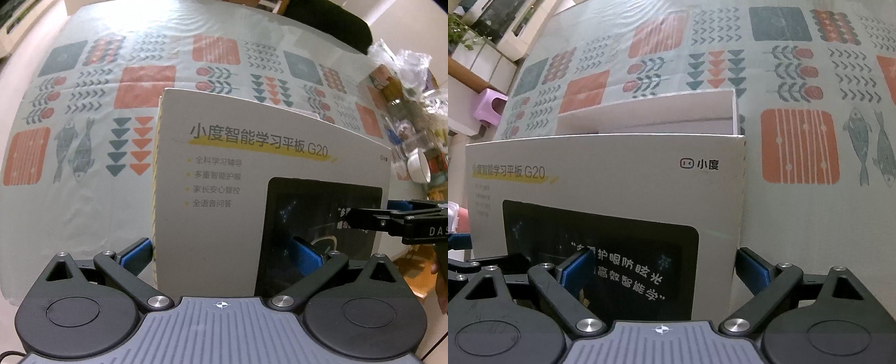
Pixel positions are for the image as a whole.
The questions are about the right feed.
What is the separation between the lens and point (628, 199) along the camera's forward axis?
0.124 metres

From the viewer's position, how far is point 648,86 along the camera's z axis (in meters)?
0.392

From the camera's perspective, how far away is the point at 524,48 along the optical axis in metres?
2.025

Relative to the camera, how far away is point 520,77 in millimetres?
563

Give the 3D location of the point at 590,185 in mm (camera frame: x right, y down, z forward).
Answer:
(-43, 2, 130)

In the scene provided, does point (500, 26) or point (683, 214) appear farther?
point (500, 26)

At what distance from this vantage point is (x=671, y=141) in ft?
0.372

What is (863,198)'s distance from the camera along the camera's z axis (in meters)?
0.243

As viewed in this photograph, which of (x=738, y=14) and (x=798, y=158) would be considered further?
(x=738, y=14)

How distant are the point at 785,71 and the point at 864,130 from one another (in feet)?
0.472

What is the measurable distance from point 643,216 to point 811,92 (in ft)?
1.023

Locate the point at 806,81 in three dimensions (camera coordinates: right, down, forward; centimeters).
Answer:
(19.5, -14.6, 30.7)

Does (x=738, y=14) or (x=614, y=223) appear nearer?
(x=614, y=223)

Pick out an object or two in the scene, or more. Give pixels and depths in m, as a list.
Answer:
- purple stool (491, 107): 1.826 m
- white box tray (660, 118): 0.327 m
- patterned tablecloth (799, 146): 0.288 m

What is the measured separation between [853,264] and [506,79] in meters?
2.863

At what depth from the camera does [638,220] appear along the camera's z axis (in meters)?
0.124

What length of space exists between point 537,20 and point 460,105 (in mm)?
1262

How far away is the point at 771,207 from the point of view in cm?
28.0
